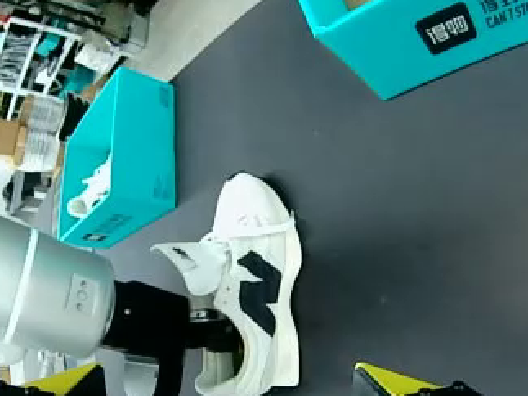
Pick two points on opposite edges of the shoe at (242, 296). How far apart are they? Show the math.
True span: about 24.5 cm
Edges: (215, 207), (270, 388)
Span in the image = sqrt((270 - 215)^2 + (388 - 207)^2) = 189 px
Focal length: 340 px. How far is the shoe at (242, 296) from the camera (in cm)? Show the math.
Distance from the camera = focal length * true span / span in the image = 340 * 24.5 / 189 = 44.1 cm
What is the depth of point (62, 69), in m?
3.235
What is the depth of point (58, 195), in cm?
151.0
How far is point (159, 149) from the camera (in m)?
0.646
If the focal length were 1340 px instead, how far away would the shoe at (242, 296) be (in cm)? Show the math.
Distance from the camera = focal length * true span / span in the image = 1340 * 24.5 / 189 = 173.7 cm
